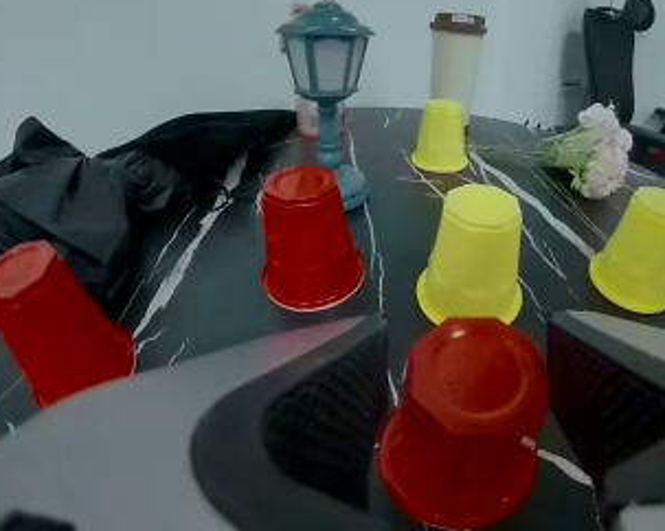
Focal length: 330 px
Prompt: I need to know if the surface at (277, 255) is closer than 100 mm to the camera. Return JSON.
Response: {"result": false}

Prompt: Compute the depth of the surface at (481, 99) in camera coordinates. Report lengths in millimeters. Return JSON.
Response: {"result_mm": 889}

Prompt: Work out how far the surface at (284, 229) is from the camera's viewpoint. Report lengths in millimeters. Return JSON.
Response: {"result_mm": 210}

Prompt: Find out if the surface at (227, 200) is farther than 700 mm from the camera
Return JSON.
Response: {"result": false}

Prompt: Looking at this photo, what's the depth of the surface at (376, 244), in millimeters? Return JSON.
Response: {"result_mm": 283}

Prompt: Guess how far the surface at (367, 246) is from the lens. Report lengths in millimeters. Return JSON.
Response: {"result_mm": 282}

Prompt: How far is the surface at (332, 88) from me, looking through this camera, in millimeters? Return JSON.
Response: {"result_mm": 257}

